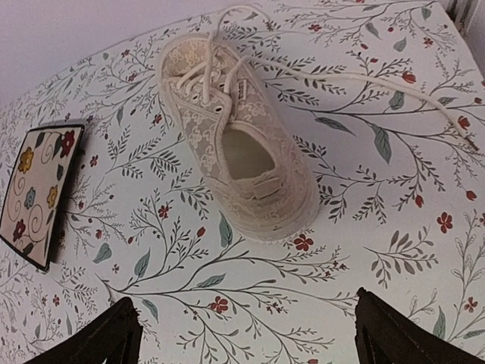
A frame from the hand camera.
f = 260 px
### The sneaker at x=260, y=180 is where the square floral plate at x=44, y=159 needs to go. Does it have to move closer to the camera or farther from the camera?
[a] closer
[b] farther
a

### is the gripper's straight-ahead path more than 2 cm wide of the sneaker?
[a] No
[b] Yes
b

### If the sneaker were picked up and set down at the square floral plate at x=44, y=159, which way would it have moved across the image: left or right?
[a] left
[b] right
a

